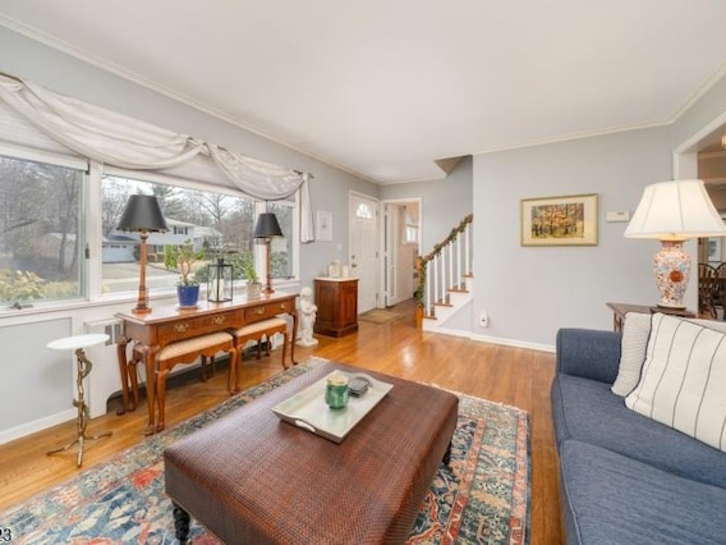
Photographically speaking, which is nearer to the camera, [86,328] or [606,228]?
[86,328]

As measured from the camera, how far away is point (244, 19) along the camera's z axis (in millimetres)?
1757

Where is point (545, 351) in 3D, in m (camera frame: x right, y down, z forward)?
(2.21, 0.96, 3.69)

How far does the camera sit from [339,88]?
2.49 metres

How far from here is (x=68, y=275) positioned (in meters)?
2.05

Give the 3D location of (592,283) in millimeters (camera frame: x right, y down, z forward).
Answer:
(2633, 125, 3507)

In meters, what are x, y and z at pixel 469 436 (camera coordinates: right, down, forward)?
(0.68, 1.05, 1.92)

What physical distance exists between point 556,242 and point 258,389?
3666 millimetres

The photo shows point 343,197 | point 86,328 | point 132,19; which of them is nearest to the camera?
point 132,19

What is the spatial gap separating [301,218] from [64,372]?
272 cm

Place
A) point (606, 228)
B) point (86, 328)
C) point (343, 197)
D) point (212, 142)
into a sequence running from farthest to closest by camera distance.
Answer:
point (343, 197), point (606, 228), point (212, 142), point (86, 328)

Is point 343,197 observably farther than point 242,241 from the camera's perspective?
Yes

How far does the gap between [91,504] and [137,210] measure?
65.1 inches

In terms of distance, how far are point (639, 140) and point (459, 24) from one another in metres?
2.79

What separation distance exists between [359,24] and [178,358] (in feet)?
8.03

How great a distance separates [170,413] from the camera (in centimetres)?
212

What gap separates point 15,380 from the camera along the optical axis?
1.79 m

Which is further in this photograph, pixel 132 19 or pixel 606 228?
pixel 606 228

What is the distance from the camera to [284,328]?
285cm

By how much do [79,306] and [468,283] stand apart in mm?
4158

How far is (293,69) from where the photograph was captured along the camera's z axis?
87.7 inches

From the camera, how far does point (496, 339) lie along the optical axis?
3999 millimetres

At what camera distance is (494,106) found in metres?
2.85
